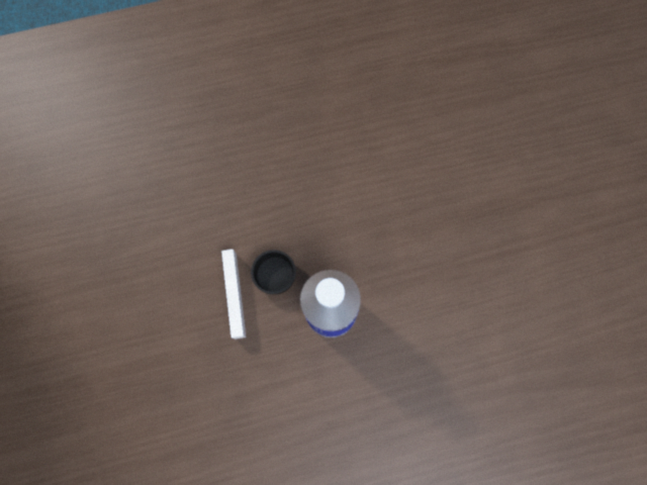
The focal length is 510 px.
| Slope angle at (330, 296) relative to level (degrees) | 0° |
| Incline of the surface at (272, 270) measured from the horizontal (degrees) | 0° |
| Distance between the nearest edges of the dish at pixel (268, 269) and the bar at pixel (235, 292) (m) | 0.020 m |
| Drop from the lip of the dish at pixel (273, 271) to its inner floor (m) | 0.020 m |
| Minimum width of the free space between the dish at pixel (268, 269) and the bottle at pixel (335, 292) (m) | 0.027 m |
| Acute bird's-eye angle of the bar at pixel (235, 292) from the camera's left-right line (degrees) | 81° |
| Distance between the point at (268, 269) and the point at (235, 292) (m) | 0.057 m |
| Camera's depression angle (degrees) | 75° |
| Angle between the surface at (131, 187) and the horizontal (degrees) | 0° |
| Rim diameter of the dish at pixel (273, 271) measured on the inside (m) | 0.053 m |
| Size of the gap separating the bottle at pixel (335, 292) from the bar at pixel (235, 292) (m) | 0.082 m |
